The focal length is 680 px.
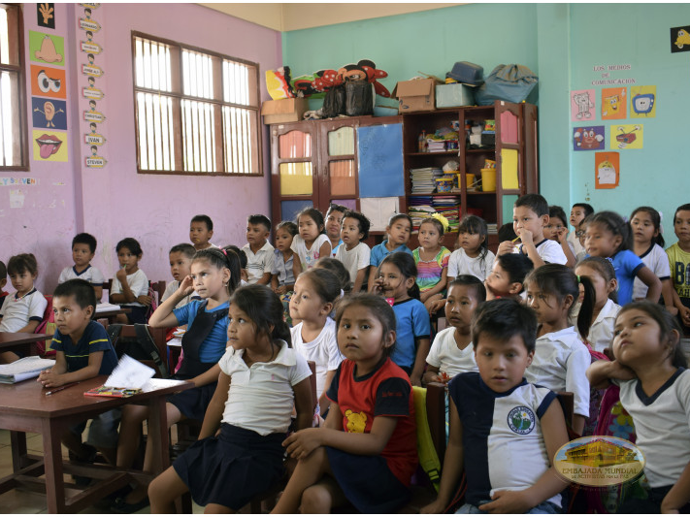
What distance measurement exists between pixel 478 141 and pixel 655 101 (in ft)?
5.12

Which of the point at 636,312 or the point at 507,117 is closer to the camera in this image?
the point at 636,312

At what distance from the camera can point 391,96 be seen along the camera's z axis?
272 inches

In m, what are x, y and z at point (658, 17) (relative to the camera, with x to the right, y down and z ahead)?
(2.74, -2.11, 6.03)

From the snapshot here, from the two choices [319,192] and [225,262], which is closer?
[225,262]

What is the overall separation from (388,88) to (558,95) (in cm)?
176

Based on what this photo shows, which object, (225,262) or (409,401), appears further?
(225,262)

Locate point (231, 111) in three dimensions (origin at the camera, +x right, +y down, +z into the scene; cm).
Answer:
(-117, -152, 703)

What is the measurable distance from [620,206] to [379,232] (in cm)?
224

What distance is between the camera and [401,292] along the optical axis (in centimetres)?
292

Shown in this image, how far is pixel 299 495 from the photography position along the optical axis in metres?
1.77

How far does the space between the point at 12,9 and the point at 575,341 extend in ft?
15.6

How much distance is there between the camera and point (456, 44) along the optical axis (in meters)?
6.86

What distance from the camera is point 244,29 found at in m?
7.15

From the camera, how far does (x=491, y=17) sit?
6671mm

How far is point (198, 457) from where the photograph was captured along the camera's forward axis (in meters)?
2.03

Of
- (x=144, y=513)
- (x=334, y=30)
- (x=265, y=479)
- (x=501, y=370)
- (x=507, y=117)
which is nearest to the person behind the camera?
(x=501, y=370)

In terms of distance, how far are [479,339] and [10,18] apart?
4711 millimetres

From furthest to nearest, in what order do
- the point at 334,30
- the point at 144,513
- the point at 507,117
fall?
the point at 334,30
the point at 507,117
the point at 144,513

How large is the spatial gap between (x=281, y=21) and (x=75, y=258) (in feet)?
12.7

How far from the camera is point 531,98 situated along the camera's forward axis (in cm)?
655

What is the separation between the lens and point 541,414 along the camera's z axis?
163 cm

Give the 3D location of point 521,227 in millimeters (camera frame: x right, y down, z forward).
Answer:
(917, -161, 3567)
